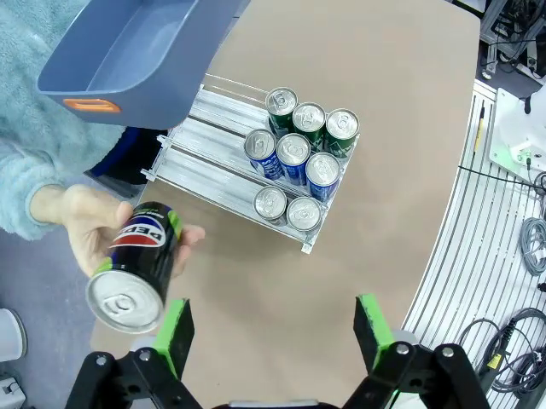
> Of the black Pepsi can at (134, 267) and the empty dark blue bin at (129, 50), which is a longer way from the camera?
empty dark blue bin
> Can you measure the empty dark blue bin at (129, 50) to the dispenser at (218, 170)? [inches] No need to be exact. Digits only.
12
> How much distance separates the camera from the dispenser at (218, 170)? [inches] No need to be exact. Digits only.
24
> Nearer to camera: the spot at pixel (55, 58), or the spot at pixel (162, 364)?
spot at pixel (162, 364)
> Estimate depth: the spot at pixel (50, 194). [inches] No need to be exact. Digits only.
11
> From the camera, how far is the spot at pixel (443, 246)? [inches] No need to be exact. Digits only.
26
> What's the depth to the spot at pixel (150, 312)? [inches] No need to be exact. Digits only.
7
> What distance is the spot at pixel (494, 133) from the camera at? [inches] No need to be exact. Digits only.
26
